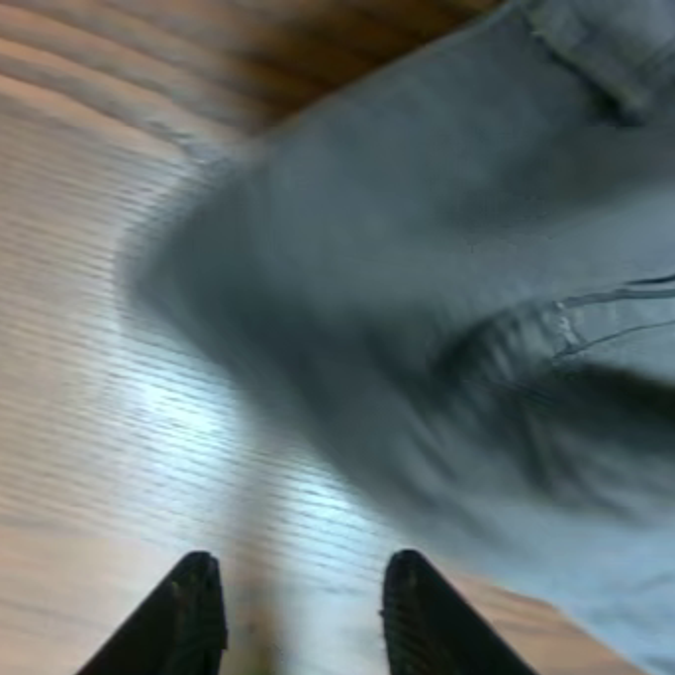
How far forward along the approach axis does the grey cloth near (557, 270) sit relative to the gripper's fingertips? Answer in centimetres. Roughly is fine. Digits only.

15

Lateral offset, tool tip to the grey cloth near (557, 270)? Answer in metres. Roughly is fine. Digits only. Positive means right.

0.09

